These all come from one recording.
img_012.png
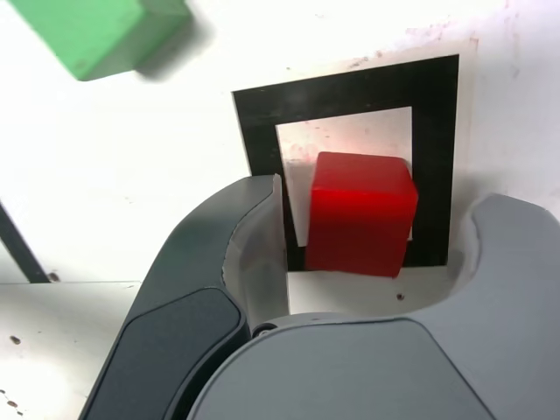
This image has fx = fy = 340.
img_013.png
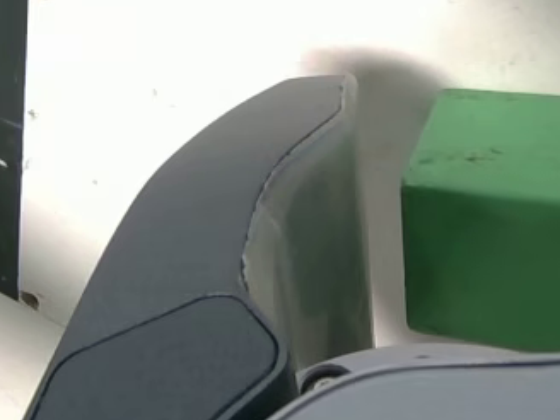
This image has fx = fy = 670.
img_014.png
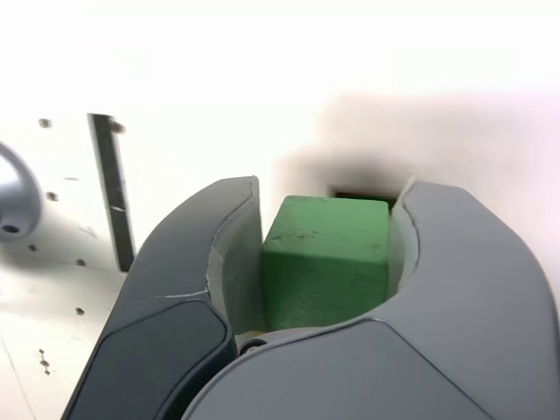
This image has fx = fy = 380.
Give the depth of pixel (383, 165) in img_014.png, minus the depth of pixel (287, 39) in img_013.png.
4.3 in

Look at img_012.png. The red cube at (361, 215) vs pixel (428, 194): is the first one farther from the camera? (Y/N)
N

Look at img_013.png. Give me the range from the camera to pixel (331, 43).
approximately 6.1 in

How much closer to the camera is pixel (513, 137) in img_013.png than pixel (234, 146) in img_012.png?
1.7 in

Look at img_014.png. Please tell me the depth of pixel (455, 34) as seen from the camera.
approximately 8.9 in

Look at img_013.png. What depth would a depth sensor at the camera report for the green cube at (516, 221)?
approximately 4.6 in

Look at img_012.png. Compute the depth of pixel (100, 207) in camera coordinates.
approximately 8.1 in

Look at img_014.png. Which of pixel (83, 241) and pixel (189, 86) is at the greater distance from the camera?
pixel (83, 241)

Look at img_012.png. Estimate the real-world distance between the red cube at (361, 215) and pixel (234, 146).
approximately 3.0 in

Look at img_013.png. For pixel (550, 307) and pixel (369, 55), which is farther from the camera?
pixel (369, 55)

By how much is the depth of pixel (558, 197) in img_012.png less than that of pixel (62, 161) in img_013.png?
2.3 in

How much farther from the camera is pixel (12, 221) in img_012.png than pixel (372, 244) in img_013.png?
1.5 in

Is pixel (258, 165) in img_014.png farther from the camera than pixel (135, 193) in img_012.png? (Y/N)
Y

